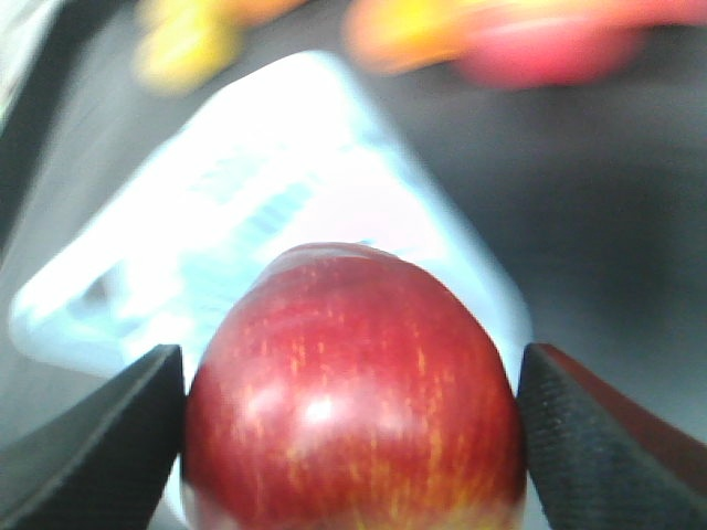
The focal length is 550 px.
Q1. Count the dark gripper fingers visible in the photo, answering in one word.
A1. Two

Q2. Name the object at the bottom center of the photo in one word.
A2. Apple

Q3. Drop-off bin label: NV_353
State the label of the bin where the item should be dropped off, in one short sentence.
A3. The drop-off bin label is NV_353.

Q4. depth from camera for the basket at 276,187
In mm, please. Answer in JSON.
A4. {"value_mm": 327}

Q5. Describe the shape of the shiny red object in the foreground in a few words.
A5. Round, like a ball

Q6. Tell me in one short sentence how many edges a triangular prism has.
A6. A triangular prism has nine edges.

